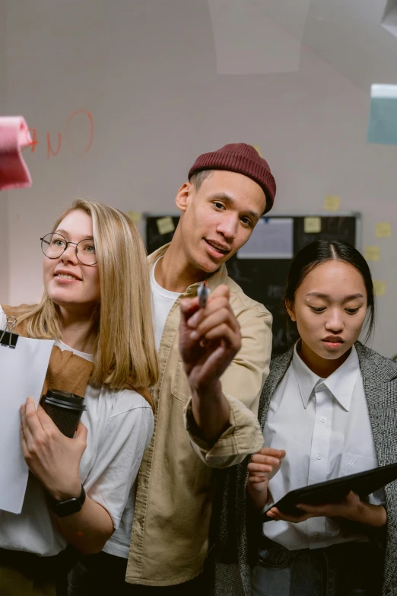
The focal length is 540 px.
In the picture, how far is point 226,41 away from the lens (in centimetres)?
168

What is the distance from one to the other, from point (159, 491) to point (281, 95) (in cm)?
144

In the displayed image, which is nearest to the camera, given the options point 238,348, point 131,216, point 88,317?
point 238,348

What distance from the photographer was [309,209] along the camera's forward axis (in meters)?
2.18

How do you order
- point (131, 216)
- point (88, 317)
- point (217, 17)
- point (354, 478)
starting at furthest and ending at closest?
point (131, 216)
point (217, 17)
point (88, 317)
point (354, 478)

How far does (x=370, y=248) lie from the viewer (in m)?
2.22

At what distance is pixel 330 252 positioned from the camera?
1299mm

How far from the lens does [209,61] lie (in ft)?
5.87

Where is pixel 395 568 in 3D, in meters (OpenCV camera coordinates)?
(0.42, 0.58, 1.16)

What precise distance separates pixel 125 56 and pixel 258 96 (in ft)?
1.64

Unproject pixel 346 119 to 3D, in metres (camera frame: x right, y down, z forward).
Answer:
(0.55, -0.67, 2.04)

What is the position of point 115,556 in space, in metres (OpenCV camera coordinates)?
(-0.19, 0.59, 1.24)

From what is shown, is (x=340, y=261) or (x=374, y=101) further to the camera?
(x=374, y=101)

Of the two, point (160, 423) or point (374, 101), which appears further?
point (374, 101)

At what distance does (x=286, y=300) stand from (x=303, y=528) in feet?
1.78

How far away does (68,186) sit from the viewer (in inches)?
74.0

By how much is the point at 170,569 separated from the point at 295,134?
1536 millimetres

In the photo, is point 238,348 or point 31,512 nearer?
point 238,348

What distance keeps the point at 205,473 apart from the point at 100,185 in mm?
1109

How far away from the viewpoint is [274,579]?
1.28 meters

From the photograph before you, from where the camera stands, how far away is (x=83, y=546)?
3.34ft

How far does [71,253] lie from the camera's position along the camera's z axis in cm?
107

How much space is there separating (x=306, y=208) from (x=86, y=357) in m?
1.35
